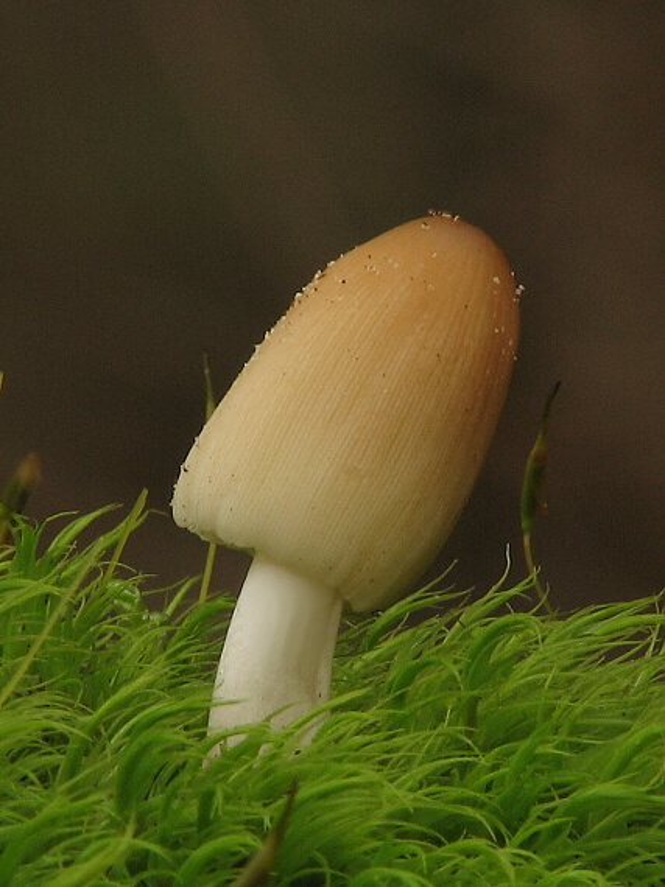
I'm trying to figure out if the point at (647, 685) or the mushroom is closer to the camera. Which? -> the mushroom
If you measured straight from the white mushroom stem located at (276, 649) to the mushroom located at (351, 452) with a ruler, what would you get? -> 1.5 cm
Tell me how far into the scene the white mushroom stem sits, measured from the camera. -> 13.7 cm
